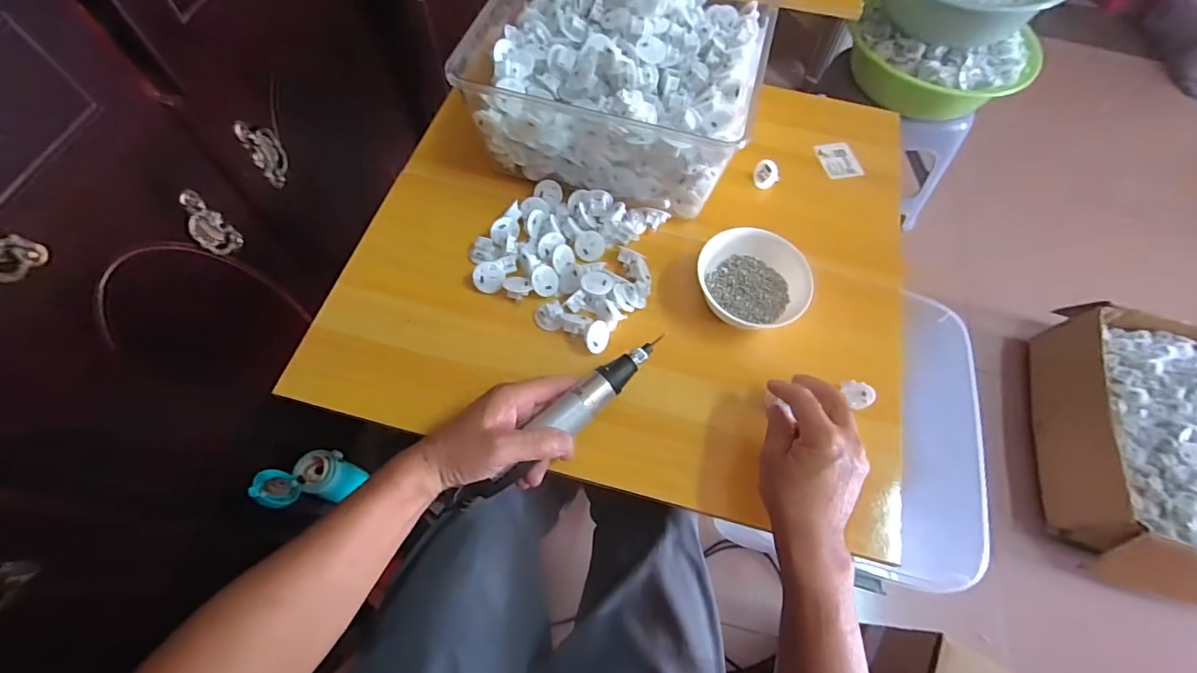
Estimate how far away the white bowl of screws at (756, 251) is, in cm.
55.0
